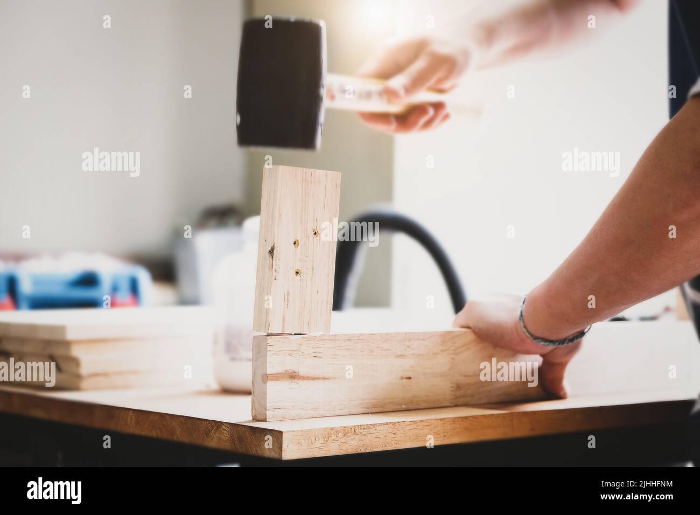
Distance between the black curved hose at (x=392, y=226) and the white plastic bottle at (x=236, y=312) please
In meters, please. About 0.36 meters
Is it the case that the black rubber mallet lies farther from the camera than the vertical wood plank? Yes
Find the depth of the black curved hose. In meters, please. About 1.63 meters
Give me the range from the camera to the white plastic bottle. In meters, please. About 1.34 meters
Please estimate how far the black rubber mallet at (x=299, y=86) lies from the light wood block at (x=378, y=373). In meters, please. About 0.36 meters
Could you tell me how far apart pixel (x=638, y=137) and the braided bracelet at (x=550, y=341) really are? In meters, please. About 0.86 meters
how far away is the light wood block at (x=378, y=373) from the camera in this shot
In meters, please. About 1.21 meters
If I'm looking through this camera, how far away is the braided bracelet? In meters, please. About 1.28 meters
